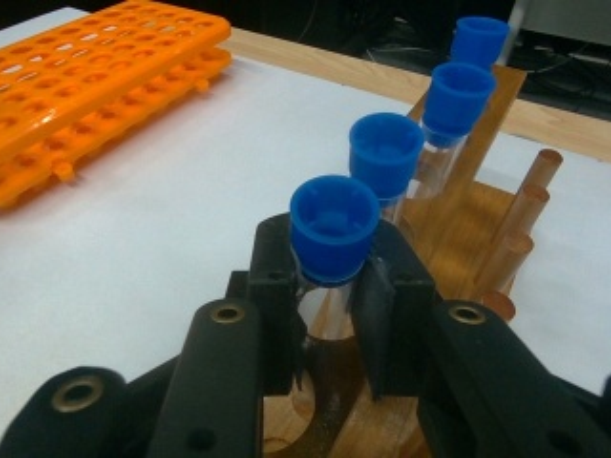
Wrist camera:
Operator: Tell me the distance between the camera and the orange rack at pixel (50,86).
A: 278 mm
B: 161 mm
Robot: A
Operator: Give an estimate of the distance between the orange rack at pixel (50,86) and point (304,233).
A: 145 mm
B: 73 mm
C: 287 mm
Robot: C
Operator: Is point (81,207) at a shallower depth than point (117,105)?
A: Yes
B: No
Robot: A
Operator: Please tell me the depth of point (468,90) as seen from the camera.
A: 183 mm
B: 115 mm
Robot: B
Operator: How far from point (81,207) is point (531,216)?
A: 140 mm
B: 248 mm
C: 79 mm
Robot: B
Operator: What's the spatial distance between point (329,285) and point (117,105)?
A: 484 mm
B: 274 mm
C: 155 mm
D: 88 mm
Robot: B
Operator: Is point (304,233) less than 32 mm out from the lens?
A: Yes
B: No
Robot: B
